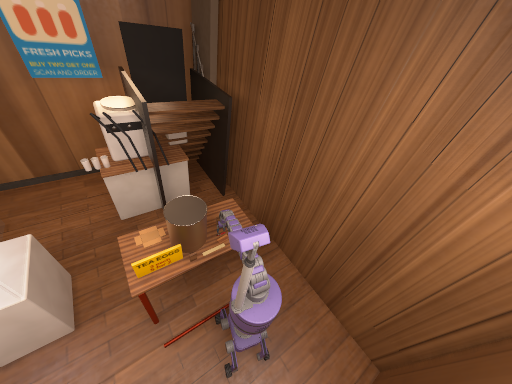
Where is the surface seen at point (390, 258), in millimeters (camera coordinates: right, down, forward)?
(1068, 528, 1614)

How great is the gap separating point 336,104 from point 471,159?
90.4 cm

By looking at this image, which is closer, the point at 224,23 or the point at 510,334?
the point at 510,334

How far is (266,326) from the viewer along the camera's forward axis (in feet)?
4.397

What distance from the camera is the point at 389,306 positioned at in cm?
174.4

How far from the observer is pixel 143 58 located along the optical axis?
2.914m

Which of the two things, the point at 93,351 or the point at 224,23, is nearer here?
the point at 93,351

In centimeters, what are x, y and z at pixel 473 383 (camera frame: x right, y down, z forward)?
(116.8, 102.9, 109.2)

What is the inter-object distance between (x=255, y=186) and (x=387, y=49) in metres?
2.096

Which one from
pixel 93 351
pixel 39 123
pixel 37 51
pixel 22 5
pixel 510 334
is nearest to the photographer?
pixel 510 334

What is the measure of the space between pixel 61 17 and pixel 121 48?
59.4 cm

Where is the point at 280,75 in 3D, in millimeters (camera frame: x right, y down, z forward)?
(242, -1151, 2007)

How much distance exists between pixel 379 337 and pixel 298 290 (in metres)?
0.891

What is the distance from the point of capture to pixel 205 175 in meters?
3.876

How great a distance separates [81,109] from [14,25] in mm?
960

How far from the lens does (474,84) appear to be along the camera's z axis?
1004 mm

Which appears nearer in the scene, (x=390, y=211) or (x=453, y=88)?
(x=453, y=88)

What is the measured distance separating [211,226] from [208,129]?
5.868ft

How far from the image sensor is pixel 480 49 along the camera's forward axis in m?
0.958

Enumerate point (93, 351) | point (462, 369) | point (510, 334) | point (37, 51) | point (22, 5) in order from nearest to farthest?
point (510, 334) < point (462, 369) < point (93, 351) < point (22, 5) < point (37, 51)

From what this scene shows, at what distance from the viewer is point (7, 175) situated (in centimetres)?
289.0

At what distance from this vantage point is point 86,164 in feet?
7.389

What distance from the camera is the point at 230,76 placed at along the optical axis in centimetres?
272.7
